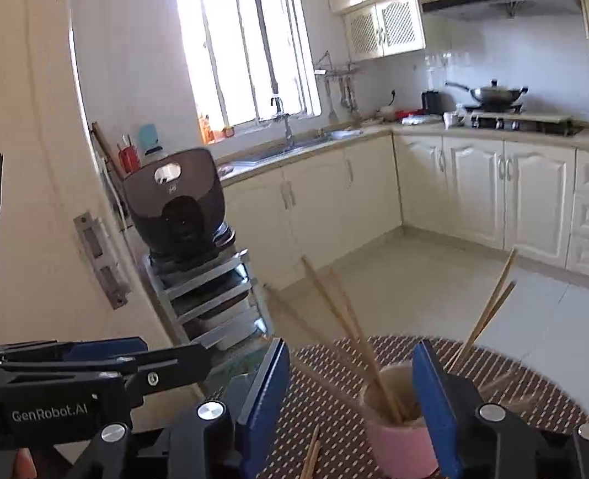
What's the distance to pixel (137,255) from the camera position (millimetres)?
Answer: Roughly 1351mm from the viewpoint.
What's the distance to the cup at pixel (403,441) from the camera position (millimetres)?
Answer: Roughly 235mm from the viewpoint.
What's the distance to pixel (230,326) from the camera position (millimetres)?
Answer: Roughly 1051mm from the viewpoint.
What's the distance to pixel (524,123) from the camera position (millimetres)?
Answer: Roughly 1421mm from the viewpoint.
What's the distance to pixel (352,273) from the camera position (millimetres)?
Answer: Roughly 2005mm from the viewpoint.
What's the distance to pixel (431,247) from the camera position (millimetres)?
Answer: Roughly 2058mm from the viewpoint.
